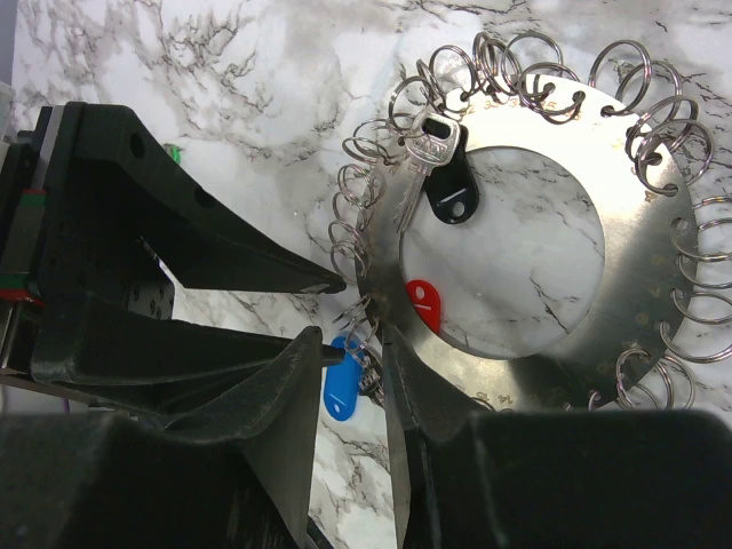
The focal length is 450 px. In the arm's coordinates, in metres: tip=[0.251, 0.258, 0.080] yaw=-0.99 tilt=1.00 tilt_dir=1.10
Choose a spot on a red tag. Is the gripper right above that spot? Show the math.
Red tag: at (423, 294)
Going straight down, the gripper lands at: (446, 313)
Error right in the picture ≈ -0.010 m
Error up in the picture ≈ 0.008 m
Picture right, in the arm's axes = (cos(yaw), sin(yaw)) = (cos(-0.99), sin(-0.99)) = (0.549, -0.836)
Picture up, in the arm's axes = (-sin(yaw), cos(yaw)) = (0.836, 0.549)
Move = error right * picture right + error up * picture up = -0.010 * (0.549, -0.836) + 0.008 * (0.836, 0.549) = (0.001, 0.013) m
Goal = tip + move = (0.251, 0.258) + (0.001, 0.013) = (0.252, 0.271) m
Distance to move = sqrt(0.001^2 + 0.013^2) = 0.013 m
Lined up (within 0.02 m)? 0.013 < 0.02, so yes
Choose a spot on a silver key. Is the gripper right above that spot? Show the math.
Silver key: at (430, 151)
Going straight down, the gripper lands at: (446, 313)
Error right in the picture ≈ -0.005 m
Error up in the picture ≈ 0.071 m
Picture right, in the arm's axes = (cos(yaw), sin(yaw)) = (cos(-0.99), sin(-0.99)) = (0.549, -0.836)
Picture up, in the arm's axes = (-sin(yaw), cos(yaw)) = (0.836, 0.549)
Move = error right * picture right + error up * picture up = -0.005 * (0.549, -0.836) + 0.071 * (0.836, 0.549) = (0.057, 0.043) m
Goal = tip + move = (0.251, 0.258) + (0.057, 0.043) = (0.308, 0.301) m
Distance to move = sqrt(0.057^2 + 0.043^2) = 0.071 m
Lined up (within 0.02 m)? 0.071 >= 0.02, so no
